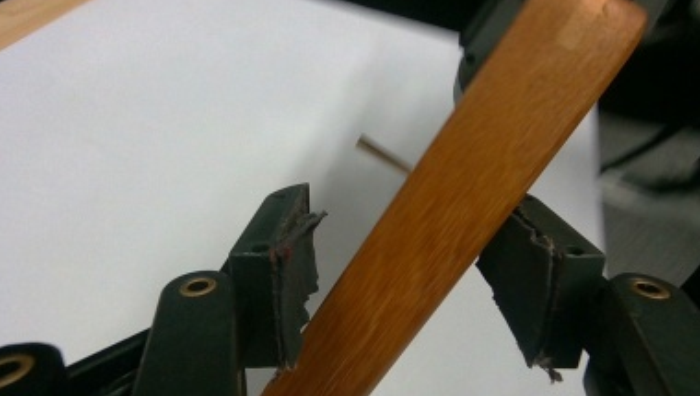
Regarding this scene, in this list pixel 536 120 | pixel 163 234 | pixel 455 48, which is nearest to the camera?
pixel 536 120

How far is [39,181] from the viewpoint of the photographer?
264mm

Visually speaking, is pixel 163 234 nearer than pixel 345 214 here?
Yes

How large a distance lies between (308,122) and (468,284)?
0.178 meters

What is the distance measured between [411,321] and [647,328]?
42 mm

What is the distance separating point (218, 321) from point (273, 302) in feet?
0.047

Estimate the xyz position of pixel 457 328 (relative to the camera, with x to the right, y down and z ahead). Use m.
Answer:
(0.064, 0.078, 0.234)

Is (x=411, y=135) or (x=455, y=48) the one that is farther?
(x=455, y=48)

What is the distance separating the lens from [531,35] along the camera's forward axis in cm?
8.0

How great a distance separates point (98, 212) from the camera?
10.04 inches

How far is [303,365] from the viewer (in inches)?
3.46

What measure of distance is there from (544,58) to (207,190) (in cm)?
24.0

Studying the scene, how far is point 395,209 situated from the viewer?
85 mm

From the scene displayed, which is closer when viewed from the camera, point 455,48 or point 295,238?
point 295,238

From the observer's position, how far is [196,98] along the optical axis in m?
0.332

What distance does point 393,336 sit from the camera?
0.086 m

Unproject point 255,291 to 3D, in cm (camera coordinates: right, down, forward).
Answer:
(-1.8, 1.8, 7.5)

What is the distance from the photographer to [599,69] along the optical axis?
0.277 ft

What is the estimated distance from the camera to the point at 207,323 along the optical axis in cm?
6.2

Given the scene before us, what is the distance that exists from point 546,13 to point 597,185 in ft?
0.976

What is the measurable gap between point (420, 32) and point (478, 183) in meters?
0.408

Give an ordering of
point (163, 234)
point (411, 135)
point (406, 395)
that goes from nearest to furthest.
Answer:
point (406, 395) < point (163, 234) < point (411, 135)

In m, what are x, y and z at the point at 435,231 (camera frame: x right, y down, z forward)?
(0.018, 0.007, 0.084)
